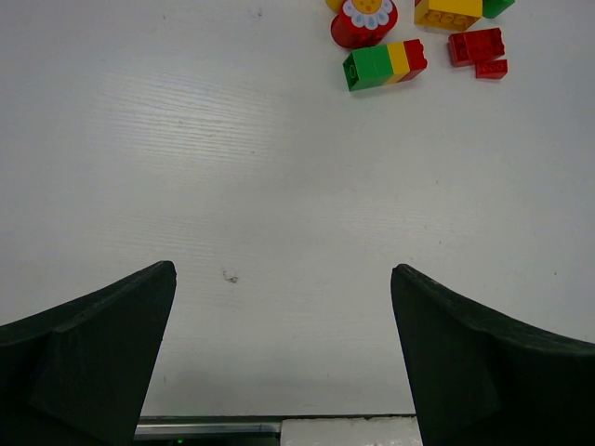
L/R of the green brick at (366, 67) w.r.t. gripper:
Right
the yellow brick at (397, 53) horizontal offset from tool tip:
11.0 centimetres to the right
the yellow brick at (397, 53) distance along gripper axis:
29.0 centimetres
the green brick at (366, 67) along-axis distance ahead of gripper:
27.2 centimetres
